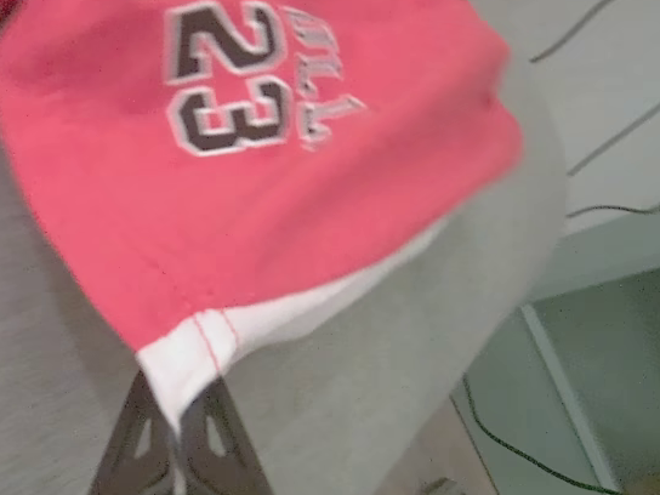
Question: Estimate the distance that separates the garment at <188, 158> and the surface at <454, 323>. Tell me briefly.
Answer: About 247 mm, straight-line.

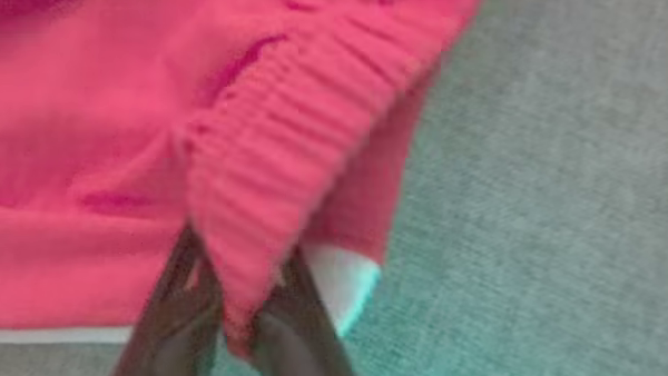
Question: Estimate the distance that separates the gathered elastic waistband at <284, 141> and the surface at <21, 100>. Tell me briefly.
Answer: About 55 mm, straight-line.

